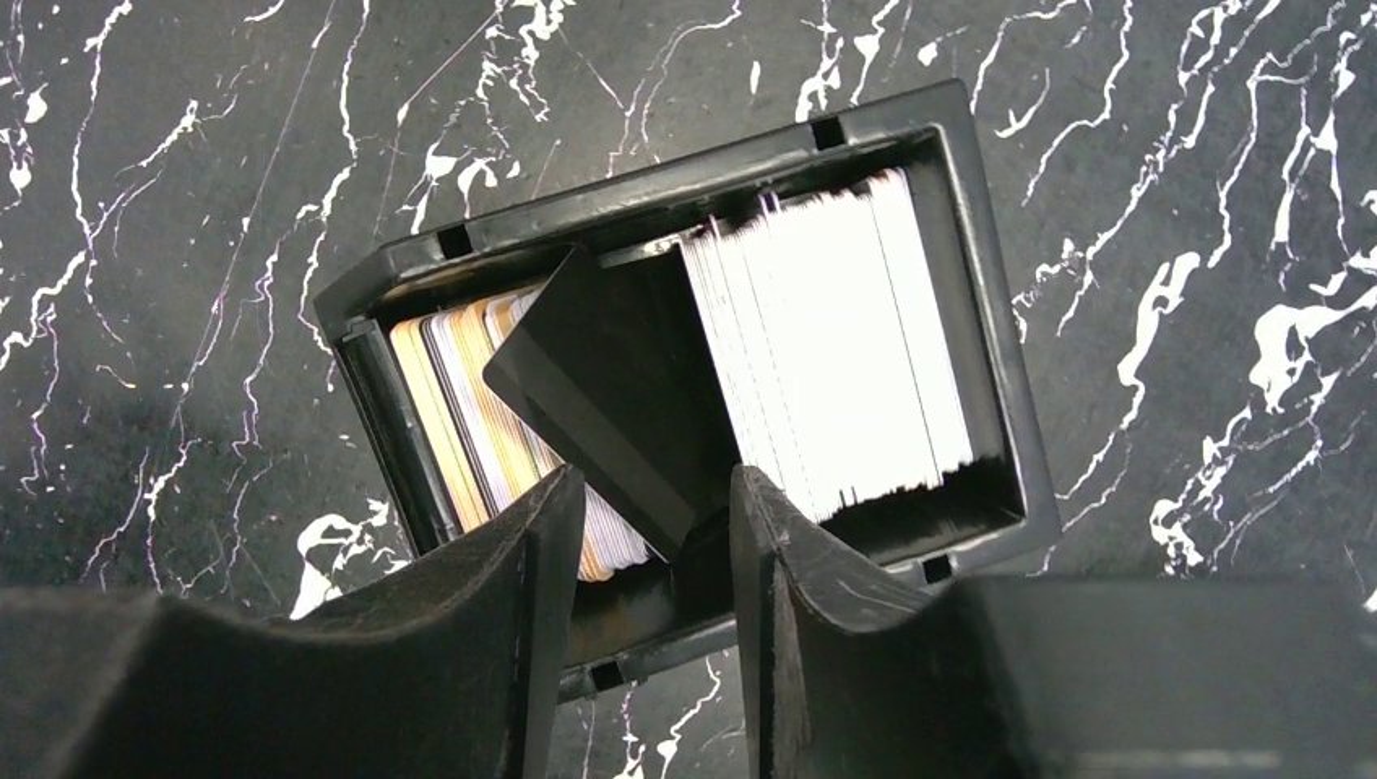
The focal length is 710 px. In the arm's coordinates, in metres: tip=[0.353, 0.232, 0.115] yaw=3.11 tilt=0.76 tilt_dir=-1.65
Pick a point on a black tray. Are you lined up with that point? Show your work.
Black tray: pixel (651, 617)
Spot straight below the gripper: (651, 430)
Offset right in the picture ~ -0.001 m
Offset up in the picture ~ -0.046 m
Picture right, in the arm's axes = (cos(yaw), sin(yaw)) = (cos(3.11), sin(3.11)) = (-1.000, 0.032)
Picture up, in the arm's axes = (-sin(yaw), cos(yaw)) = (-0.032, -1.000)
Move = offset right * picture right + offset up * picture up = -0.001 * (-1.000, 0.032) + (-0.046) * (-0.032, -1.000) = (0.002, 0.046) m
Goal = tip + move = (0.353, 0.232) + (0.002, 0.046) = (0.355, 0.278) m
Distance to move = sqrt(0.002**2 + 0.046**2) = 0.046 m
Lined up (within 0.02 m)? 0.046 >= 0.02, so no
